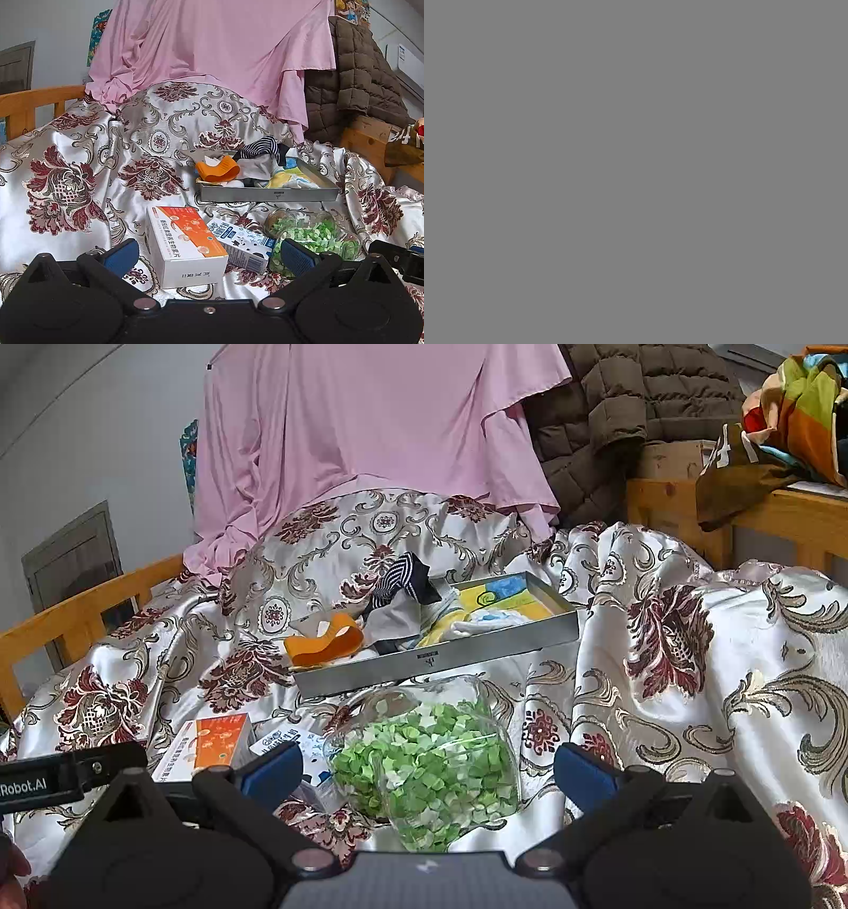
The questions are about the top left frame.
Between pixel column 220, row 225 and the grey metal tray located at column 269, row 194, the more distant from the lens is the grey metal tray located at column 269, row 194.
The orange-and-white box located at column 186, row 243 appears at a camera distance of 24 centimetres.
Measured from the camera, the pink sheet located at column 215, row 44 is 102 centimetres away.
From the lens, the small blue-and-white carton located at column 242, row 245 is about 30 centimetres away.
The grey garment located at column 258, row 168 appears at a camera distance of 48 centimetres.
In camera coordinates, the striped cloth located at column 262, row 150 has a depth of 50 centimetres.
